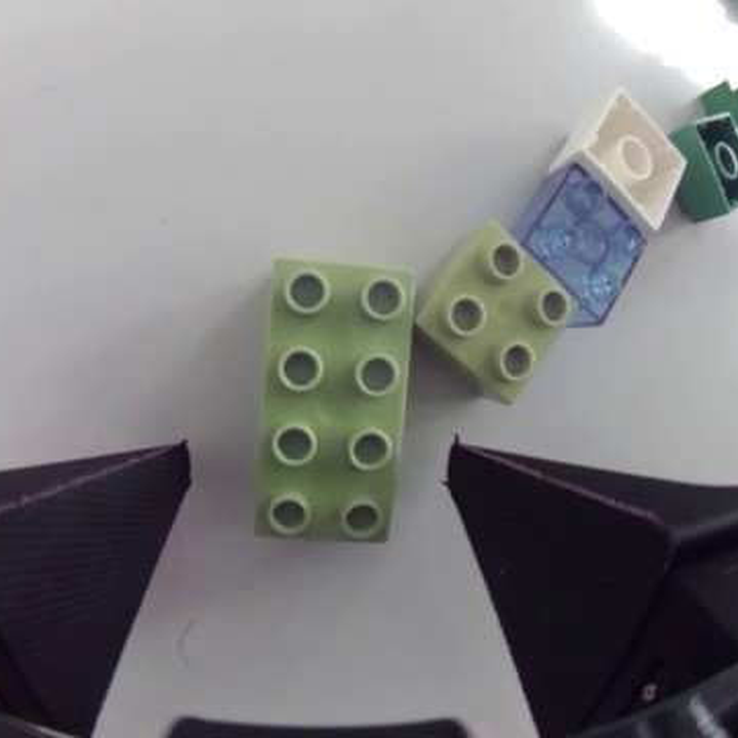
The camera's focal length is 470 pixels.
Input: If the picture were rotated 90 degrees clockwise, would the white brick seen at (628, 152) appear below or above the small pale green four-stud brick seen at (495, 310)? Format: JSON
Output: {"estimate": "below"}
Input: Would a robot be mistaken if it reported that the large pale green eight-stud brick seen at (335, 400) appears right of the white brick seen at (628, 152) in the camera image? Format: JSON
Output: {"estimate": "yes"}
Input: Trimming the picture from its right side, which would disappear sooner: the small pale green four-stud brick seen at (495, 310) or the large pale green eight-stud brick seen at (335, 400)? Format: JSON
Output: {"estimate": "the small pale green four-stud brick"}
